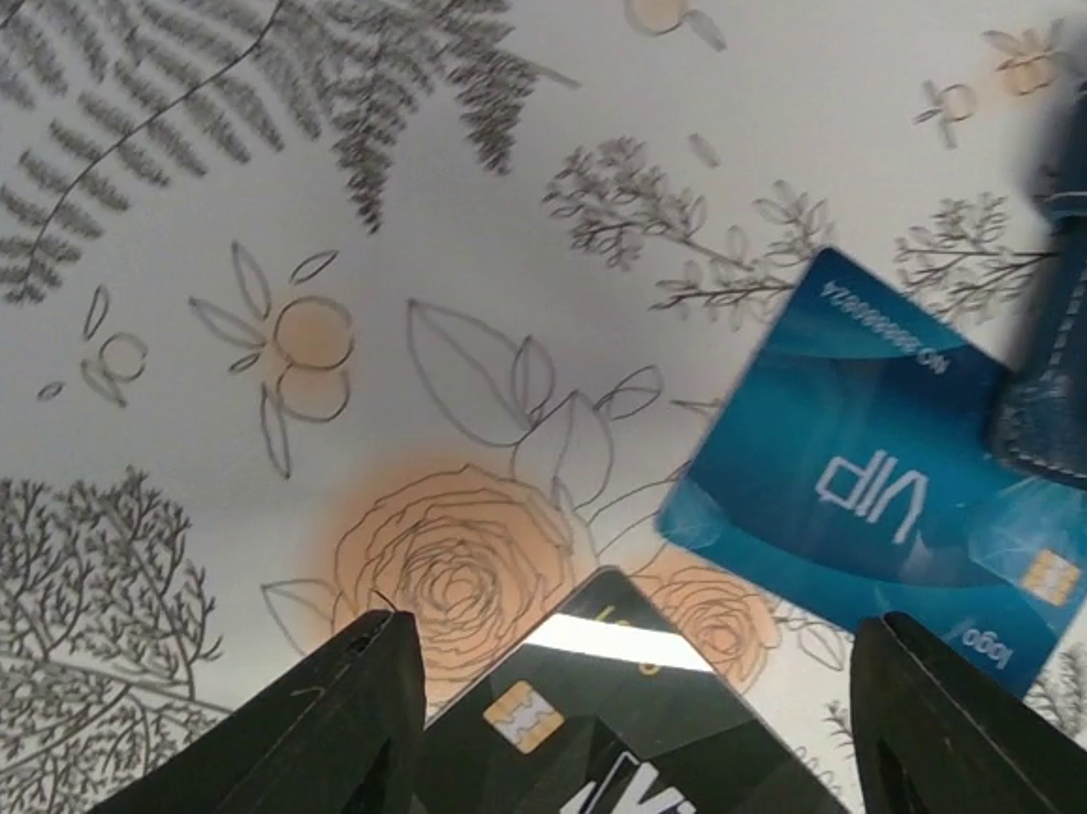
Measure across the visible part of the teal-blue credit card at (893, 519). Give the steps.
Actual size ≈ 5.3 cm
Edge pixels: (831, 621), (991, 359)
Size in pixels = √((991 − 831)² + (621 − 359)²) = 307 px
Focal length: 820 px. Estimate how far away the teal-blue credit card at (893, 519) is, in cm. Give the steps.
Distance from the camera = focal length × actual size ÷ size in pixels = 820 × 5.3 ÷ 307 = 14.2 cm
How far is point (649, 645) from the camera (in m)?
0.134
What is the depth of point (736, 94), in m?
0.121
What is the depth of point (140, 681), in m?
0.115
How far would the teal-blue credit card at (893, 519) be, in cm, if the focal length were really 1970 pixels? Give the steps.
Distance from the camera = focal length × actual size ÷ size in pixels = 1970 × 5.3 ÷ 307 = 34.0 cm
